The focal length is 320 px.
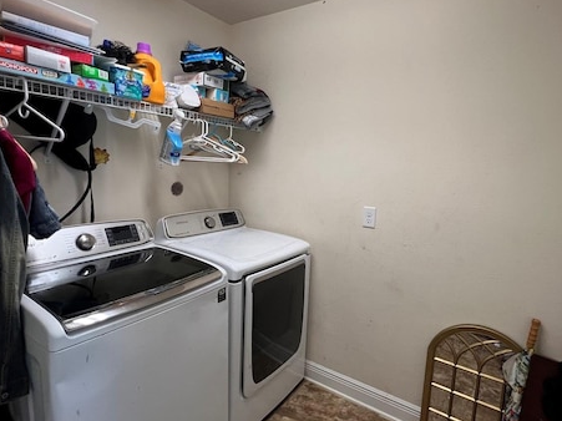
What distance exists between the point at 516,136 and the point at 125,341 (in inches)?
66.7

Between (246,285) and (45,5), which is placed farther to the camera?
(246,285)

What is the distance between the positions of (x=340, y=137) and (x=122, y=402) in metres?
1.51

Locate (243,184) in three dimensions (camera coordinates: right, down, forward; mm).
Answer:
(-250, -179, 2248)

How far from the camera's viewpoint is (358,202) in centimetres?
176

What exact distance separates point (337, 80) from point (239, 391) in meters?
1.68

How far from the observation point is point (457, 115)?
142 centimetres

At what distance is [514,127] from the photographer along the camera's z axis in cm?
130

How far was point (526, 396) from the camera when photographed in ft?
4.14

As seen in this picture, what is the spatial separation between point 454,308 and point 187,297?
4.10 feet

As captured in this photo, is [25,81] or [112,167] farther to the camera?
[112,167]

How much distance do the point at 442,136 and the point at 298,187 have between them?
86 centimetres

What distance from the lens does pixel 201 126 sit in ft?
6.45

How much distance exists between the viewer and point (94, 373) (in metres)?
1.02

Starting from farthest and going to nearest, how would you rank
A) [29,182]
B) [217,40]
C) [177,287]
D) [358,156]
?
[217,40] > [358,156] > [177,287] > [29,182]

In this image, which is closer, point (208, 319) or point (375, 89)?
point (208, 319)

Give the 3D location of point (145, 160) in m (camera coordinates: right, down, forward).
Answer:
(-0.75, -0.28, 1.86)

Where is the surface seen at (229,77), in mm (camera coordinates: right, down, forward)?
(-282, -754, 1838)

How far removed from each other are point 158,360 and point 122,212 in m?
0.92

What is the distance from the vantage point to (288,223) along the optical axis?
206cm

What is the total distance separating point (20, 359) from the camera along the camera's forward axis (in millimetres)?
1010

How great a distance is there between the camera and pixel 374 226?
172cm

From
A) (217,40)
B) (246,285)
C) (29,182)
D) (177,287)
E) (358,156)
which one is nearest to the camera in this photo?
(29,182)
